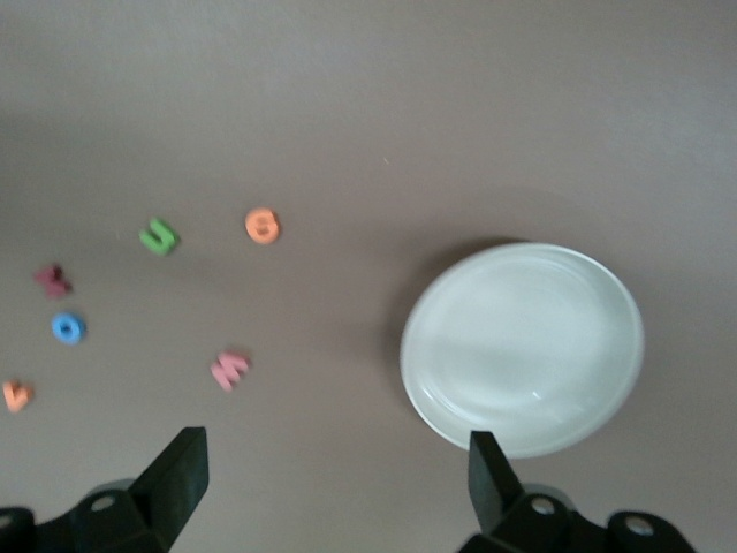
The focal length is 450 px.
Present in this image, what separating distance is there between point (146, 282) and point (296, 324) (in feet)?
0.441

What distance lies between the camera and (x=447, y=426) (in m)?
0.401

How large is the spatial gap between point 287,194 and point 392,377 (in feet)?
0.612

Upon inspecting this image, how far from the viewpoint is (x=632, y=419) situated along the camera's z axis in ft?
1.356

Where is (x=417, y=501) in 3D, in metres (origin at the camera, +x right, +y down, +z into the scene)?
(0.047, 0.227, 0.451)

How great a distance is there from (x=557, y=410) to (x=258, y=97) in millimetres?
369

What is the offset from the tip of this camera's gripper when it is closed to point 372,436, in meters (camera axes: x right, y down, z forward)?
(0.012, 0.092, 0.265)

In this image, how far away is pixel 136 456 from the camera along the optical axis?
1.461ft

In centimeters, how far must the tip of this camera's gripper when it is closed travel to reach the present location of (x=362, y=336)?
23.2

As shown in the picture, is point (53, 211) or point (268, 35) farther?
point (53, 211)

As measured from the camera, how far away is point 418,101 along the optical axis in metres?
0.333

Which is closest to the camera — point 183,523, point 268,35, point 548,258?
point 183,523

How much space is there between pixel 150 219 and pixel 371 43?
224mm

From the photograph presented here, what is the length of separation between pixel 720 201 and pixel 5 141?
568mm

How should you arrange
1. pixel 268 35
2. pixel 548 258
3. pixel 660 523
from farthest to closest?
pixel 548 258
pixel 268 35
pixel 660 523

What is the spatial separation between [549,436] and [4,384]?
0.516 meters

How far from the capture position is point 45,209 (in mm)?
367

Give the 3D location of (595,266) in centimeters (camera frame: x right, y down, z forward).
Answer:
(17.6, -0.9, 34.8)

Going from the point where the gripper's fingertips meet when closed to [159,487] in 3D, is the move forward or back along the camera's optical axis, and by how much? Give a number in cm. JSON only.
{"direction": "back", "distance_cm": 4.8}

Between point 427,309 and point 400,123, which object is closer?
point 400,123

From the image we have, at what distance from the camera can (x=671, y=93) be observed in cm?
32.6

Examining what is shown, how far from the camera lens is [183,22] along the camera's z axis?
321mm

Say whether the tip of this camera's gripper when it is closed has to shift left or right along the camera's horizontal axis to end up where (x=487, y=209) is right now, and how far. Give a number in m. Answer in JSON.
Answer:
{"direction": "right", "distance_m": 0.104}

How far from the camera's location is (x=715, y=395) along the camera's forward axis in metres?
0.403

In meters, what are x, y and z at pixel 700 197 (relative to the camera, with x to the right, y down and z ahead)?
(0.260, -0.064, 0.349)

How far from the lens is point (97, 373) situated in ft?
1.365
